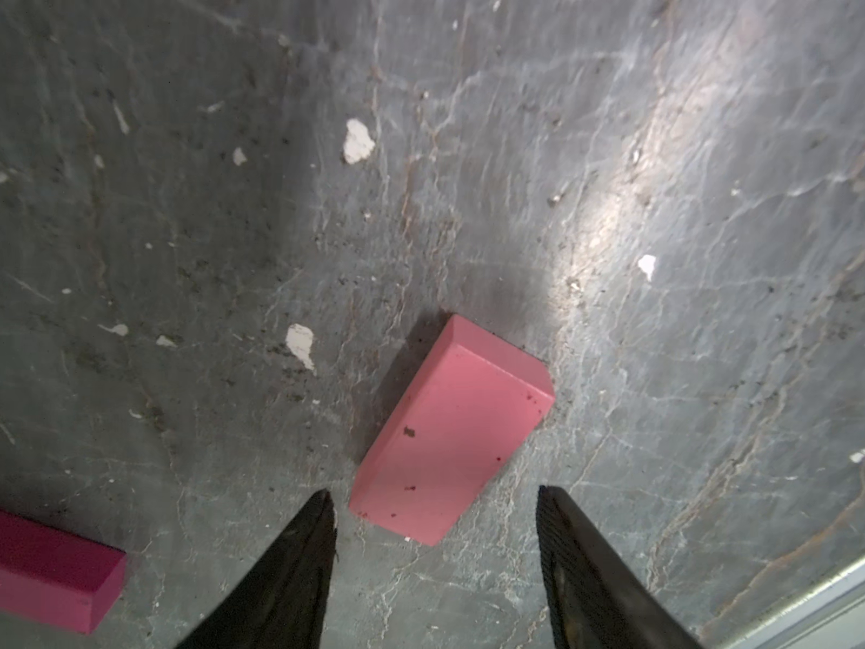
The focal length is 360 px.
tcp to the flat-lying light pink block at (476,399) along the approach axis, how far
0.005 m.
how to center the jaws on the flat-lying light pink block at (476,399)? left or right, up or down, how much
Right 0.009 m, up 0.032 m.
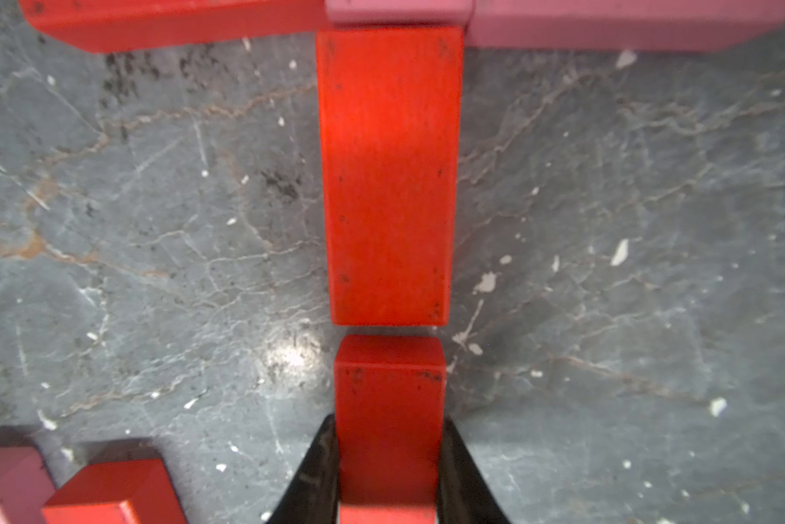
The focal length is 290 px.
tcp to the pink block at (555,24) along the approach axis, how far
0.012 m.
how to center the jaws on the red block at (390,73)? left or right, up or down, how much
Left 0.001 m, up 0.093 m.
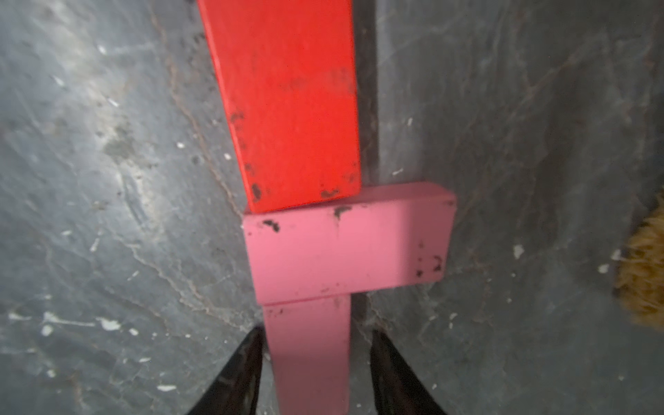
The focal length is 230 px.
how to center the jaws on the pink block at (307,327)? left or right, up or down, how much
Left 0.004 m, up 0.021 m.
